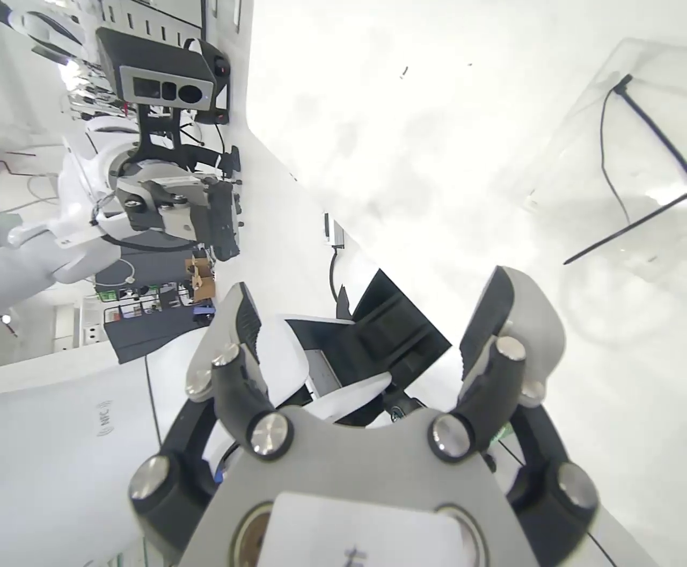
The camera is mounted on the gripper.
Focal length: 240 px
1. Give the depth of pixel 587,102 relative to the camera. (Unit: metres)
0.164 m
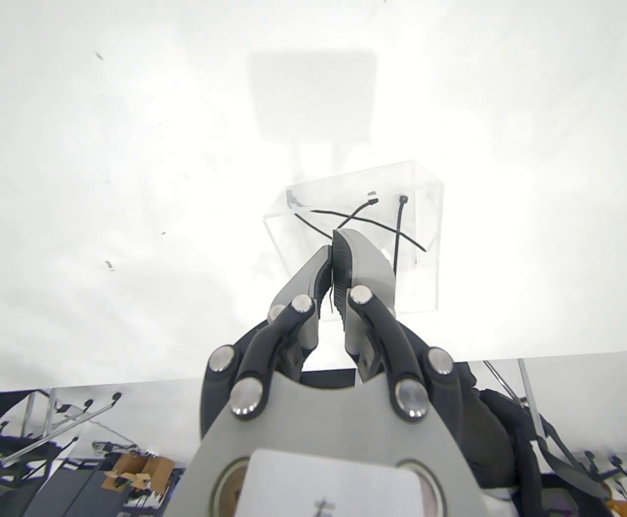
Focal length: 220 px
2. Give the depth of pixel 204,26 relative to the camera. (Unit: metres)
0.107 m
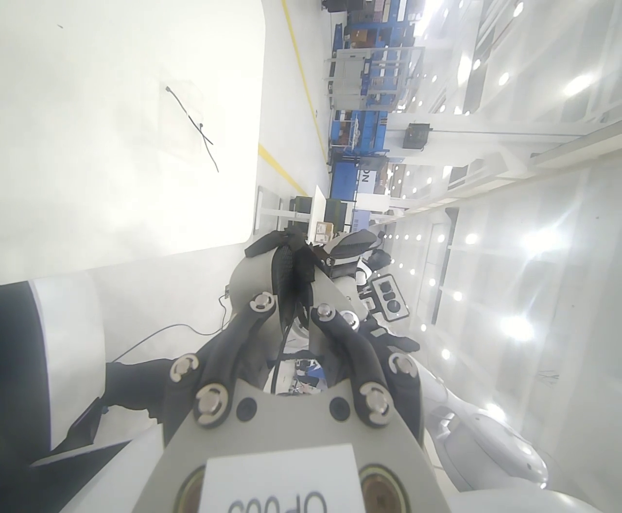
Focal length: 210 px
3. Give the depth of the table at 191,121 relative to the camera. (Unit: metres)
0.365 m
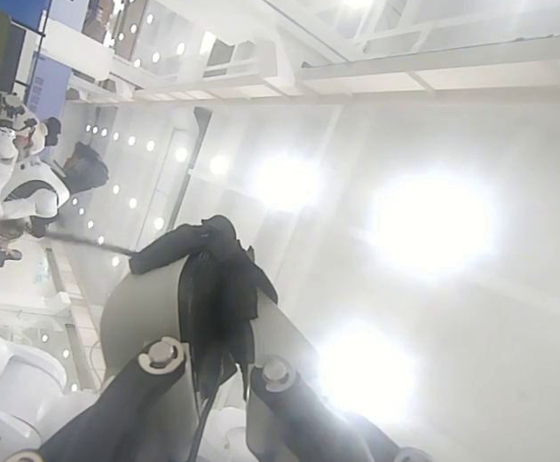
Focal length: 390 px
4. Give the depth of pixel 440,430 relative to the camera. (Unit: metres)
5.005 m
